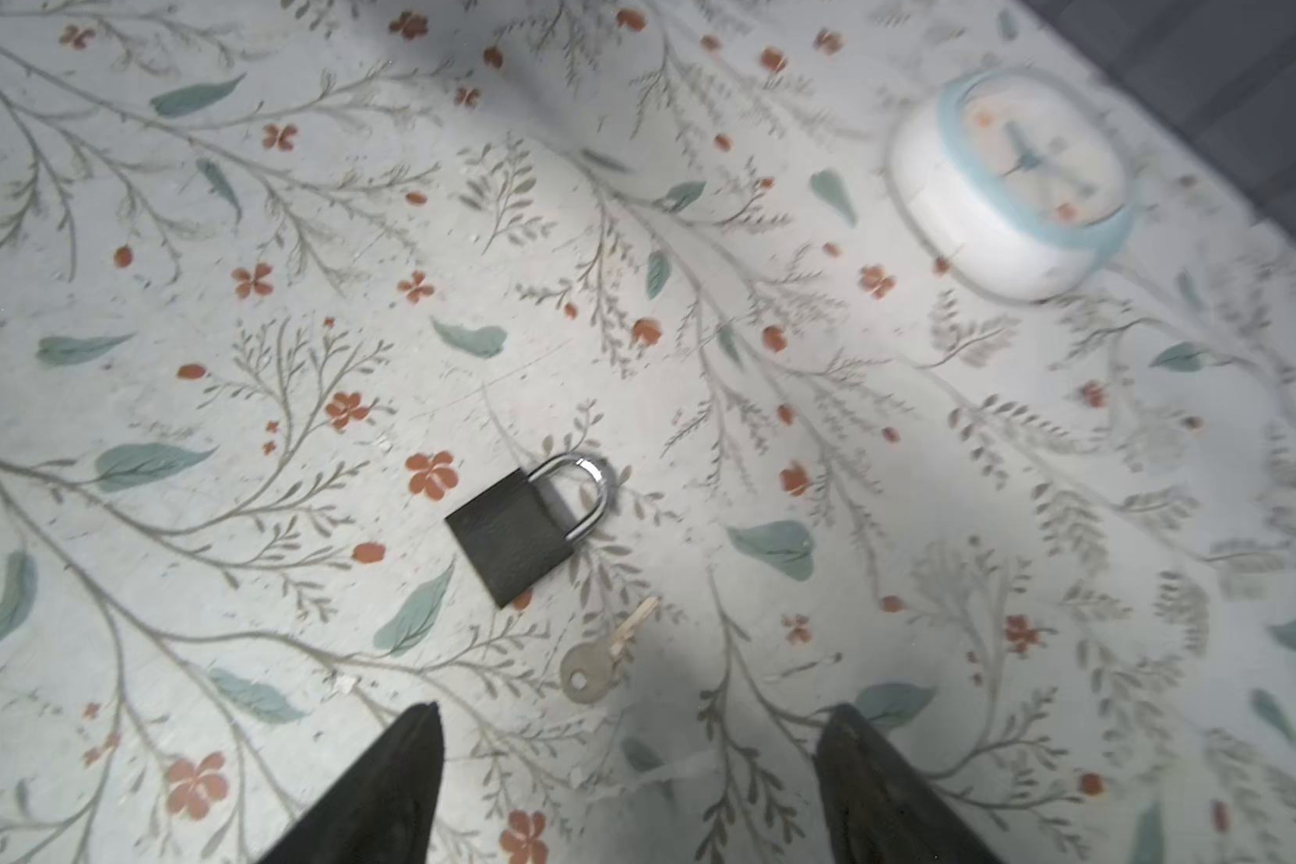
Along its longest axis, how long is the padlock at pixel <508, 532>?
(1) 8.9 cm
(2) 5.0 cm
2
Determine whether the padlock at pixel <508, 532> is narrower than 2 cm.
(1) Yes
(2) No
2
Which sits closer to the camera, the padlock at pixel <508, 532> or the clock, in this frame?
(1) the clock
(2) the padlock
2
